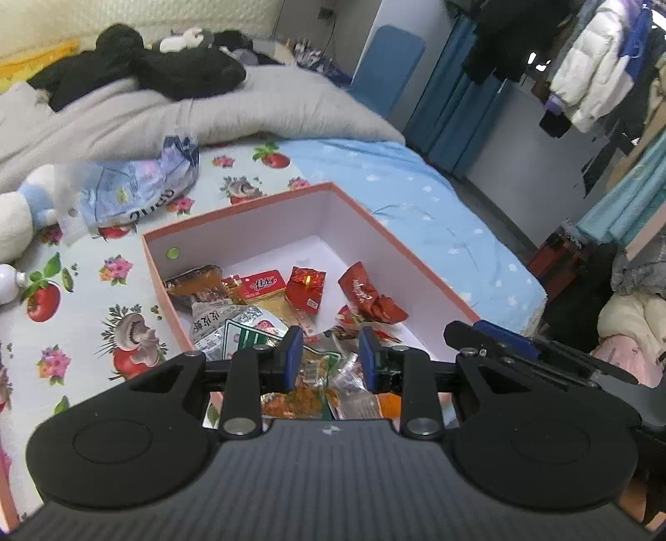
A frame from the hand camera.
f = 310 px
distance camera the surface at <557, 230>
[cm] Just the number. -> 142.5
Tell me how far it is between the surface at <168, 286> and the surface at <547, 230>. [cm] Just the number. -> 230.8
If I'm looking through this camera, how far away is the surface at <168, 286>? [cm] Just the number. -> 38.7
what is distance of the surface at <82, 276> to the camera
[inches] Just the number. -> 14.4
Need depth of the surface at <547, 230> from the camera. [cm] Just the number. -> 185.0
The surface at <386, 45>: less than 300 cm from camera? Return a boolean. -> true
